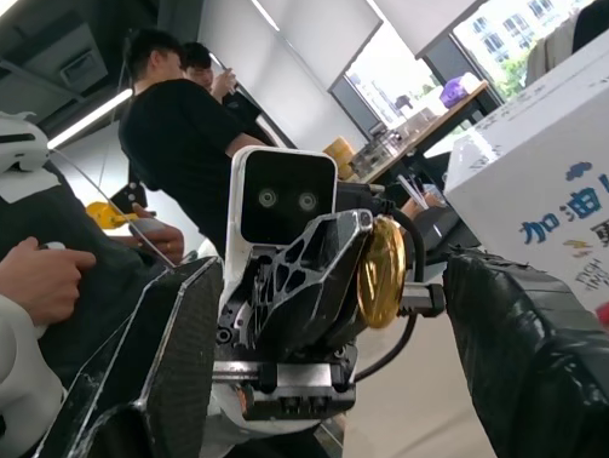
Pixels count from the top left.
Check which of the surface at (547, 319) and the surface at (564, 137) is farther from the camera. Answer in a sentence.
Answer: The surface at (564, 137) is more distant.
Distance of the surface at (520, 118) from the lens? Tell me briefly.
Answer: About 10.9 in from the camera.
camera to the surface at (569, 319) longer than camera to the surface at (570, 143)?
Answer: no
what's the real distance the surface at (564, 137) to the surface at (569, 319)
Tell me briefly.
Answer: About 7.5 in.
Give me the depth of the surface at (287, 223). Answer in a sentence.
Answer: The depth is 7.9 in.
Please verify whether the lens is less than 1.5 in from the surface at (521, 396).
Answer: no
